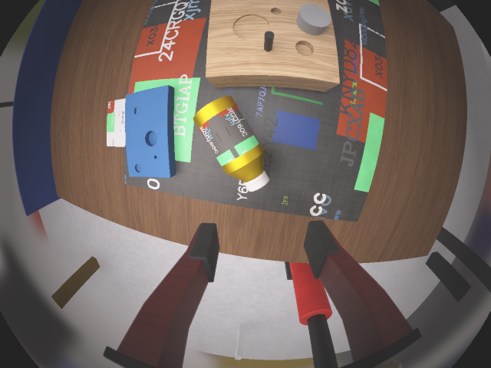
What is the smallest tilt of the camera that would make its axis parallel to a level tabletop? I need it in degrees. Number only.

72

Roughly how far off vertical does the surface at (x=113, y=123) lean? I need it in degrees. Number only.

90

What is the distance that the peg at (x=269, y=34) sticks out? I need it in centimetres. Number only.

3.1

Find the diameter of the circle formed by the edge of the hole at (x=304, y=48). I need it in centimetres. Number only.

2.2

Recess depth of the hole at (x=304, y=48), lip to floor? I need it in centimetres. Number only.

1.1

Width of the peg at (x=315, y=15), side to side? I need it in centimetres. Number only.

3.7

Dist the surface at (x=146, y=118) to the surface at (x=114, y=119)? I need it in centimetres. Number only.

9.5

